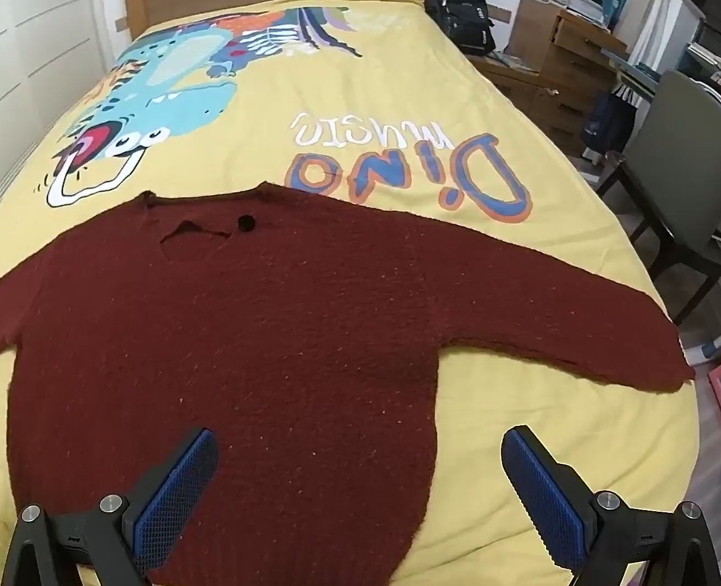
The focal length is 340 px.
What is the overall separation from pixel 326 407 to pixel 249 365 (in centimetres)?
7.7

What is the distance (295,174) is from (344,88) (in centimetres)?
36.1

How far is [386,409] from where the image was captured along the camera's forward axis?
0.27 m

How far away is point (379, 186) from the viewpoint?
0.44 metres

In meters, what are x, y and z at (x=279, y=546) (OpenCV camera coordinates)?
(-0.063, 0.189, 0.198)

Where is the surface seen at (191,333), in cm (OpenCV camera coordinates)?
(-15.7, 3.4, 28.9)

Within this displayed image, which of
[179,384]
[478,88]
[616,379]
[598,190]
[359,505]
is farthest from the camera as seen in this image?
[598,190]

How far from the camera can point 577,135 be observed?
1.51 meters

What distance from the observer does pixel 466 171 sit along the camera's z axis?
48.7 cm

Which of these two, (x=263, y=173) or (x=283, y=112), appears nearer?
(x=263, y=173)

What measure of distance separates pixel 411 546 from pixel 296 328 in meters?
0.22

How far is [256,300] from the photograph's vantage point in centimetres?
31.9

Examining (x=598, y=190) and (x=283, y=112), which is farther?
(x=598, y=190)

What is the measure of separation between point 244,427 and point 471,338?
0.22m

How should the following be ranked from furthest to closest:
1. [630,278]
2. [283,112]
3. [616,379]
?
[283,112]
[630,278]
[616,379]

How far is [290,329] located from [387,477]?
156mm

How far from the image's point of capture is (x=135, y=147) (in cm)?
51.3

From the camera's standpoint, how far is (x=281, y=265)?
34.1cm

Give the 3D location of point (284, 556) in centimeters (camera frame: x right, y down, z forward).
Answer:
(-5.9, 19.5, 19.4)

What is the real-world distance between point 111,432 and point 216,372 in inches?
4.44

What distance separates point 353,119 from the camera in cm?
56.1

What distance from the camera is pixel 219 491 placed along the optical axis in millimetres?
221
